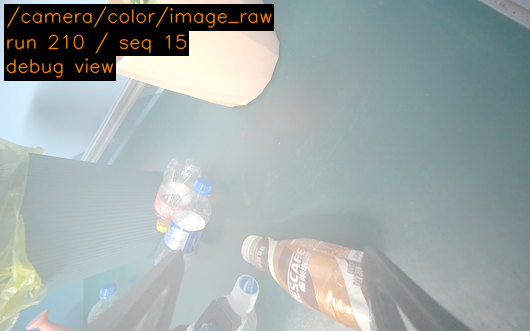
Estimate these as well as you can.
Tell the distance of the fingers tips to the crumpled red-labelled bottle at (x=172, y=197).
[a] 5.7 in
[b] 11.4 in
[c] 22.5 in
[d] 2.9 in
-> b
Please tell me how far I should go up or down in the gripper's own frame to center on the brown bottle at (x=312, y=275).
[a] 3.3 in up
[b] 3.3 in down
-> b
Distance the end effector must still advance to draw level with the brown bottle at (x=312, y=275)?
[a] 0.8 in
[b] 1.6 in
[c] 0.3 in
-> b
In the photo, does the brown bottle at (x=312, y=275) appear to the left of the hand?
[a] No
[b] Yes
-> a
